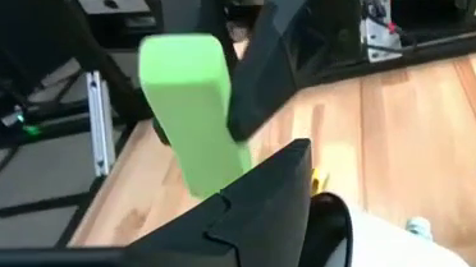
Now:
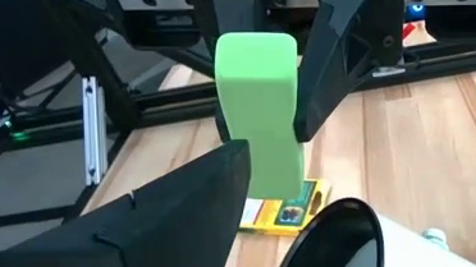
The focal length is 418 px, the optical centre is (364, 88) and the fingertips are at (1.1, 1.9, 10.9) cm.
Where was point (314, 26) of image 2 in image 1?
[256, 25]
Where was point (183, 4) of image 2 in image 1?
[143, 6]
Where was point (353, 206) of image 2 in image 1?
[329, 200]
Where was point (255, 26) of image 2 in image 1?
[201, 26]
